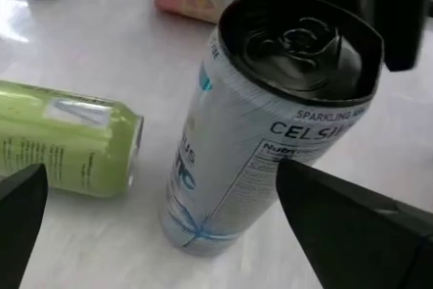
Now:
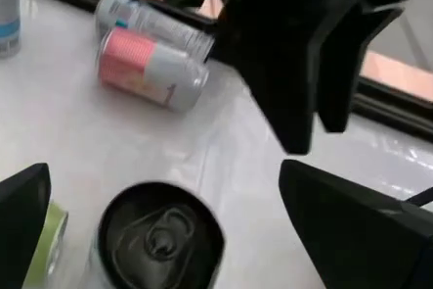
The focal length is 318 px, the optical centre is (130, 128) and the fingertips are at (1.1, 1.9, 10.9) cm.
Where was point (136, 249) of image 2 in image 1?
[270, 50]
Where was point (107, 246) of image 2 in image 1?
[234, 47]
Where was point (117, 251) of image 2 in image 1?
[249, 53]
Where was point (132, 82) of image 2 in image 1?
[193, 0]
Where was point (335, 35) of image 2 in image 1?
out of view
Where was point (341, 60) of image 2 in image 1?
out of view
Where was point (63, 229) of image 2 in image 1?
[139, 138]
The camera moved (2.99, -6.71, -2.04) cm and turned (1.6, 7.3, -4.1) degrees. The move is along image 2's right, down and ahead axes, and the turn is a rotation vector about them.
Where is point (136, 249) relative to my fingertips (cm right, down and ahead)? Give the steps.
Same point in image 1: (270, 50)
Lens distortion: small
Corrected for the turn = (270, 50) rotated by (-1.6, -7.3, 4.1) degrees = (228, 71)
Parallax in y = 71 - 249 = -178 px
Pixels from centre = 71 - 128 = -57 px
Depth = (focal length * move down - pixels from centre * move ahead) / parallax = (318 * (-6.71) - (-57) * (-2.04)) / (-178) = (-2133.78 - 116.28) / (-178) = -2250.06 / (-178) = 12.6 cm
Right of the camera = (x - centre x) * depth / focal length = (136 - 130) * 12.6 / 318 = 0.2 cm
Down from the camera = (y - centre y) * depth / focal length = (249 - 128) * 12.6 / 318 = 4.8 cm
Offset = (right, down, depth) - fingertips = (0.2, 4.8, 12.6) - (1.1, 1.9, 10.9) = (-0.9, 2.9, 1.7) cm
Would closing now pinch that exact spot? no
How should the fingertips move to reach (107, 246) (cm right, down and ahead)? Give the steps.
Same point in image 1: (234, 47)
Lens distortion: small
Corrected for the turn = (234, 47) rotated by (-1.6, -7.3, 4.1) degrees = (195, 65)
Parallax in y = 65 - 246 = -181 px
Pixels from centre = 65 - 128 = -63 px
Depth = (focal length * move down - pixels from centre * move ahead) / parallax = (318 * (-6.71) - (-63) * (-2.04)) / (-181) = (-2133.78 - 128.52) / (-181) = -2262.3 / (-181) = 12.5 cm
Right of the camera = (x - centre x) * depth / focal length = (107 - 130) * 12.5 / 318 = -0.9 cm
Down from the camera = (y - centre y) * depth / focal length = (246 - 128) * 12.5 / 318 = 4.6 cm
Offset = (right, down, depth) - fingertips = (-0.9, 4.6, 12.5) - (1.1, 1.9, 10.9) = (-2.0, 2.7, 1.6) cm
Would closing now pinch that exact spot? no
